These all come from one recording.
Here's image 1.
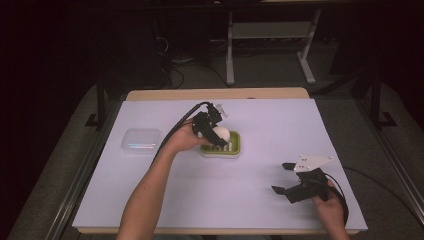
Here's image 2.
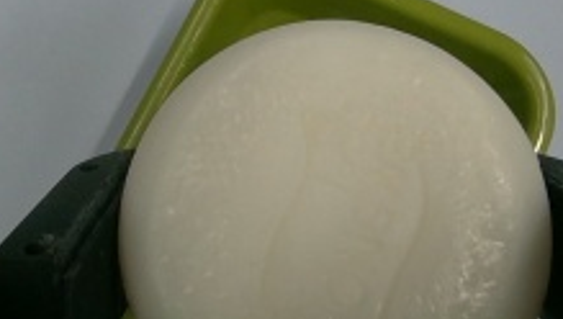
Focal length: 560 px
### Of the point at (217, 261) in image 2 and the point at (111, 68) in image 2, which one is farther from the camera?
The point at (111, 68) in image 2, I'd say.

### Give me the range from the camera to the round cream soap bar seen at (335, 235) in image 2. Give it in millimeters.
Somewhere near 73 mm.

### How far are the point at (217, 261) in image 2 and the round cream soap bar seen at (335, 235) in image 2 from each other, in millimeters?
My estimate is 16 mm.

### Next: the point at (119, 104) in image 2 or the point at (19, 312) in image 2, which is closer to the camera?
The closer one is the point at (19, 312) in image 2.

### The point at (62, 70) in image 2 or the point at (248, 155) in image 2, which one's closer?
Going with the point at (248, 155) in image 2.

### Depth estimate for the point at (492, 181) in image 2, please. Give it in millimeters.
Around 76 mm.

